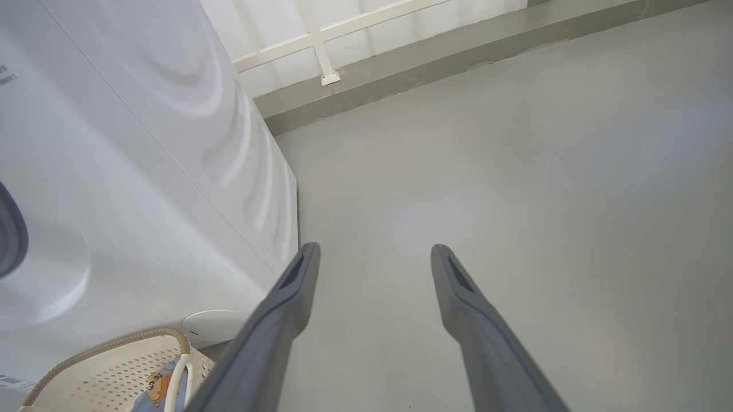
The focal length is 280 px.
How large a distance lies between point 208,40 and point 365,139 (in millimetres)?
486

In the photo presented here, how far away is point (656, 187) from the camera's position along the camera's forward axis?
494mm

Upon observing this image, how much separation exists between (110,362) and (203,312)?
0.180 meters

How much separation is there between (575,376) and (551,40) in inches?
41.85

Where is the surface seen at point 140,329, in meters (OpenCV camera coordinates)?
(-0.337, 0.188, 0.415)

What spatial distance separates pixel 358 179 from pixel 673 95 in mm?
777

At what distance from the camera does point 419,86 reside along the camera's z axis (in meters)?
1.012

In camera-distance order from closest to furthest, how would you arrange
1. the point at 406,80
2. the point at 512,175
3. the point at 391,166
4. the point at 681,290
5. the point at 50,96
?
the point at 50,96 → the point at 681,290 → the point at 512,175 → the point at 391,166 → the point at 406,80

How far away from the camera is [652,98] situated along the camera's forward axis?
0.651 m

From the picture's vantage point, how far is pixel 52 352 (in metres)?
0.412

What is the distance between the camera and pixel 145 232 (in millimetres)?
297

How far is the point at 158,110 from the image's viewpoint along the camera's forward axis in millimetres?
298

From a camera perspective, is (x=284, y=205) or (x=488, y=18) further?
(x=488, y=18)

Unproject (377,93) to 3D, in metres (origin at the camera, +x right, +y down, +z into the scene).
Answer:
(0.040, -0.392, 1.008)

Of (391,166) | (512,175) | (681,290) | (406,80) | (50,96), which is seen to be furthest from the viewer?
(406,80)

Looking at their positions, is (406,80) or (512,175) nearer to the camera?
(512,175)

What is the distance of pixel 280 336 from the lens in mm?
72

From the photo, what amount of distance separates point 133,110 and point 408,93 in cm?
88.4

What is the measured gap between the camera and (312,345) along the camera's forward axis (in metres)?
0.468

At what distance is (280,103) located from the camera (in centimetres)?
105.8

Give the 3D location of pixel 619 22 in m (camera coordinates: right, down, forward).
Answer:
(0.872, -0.628, 0.937)

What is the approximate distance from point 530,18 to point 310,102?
847 mm

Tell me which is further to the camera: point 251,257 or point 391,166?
point 391,166
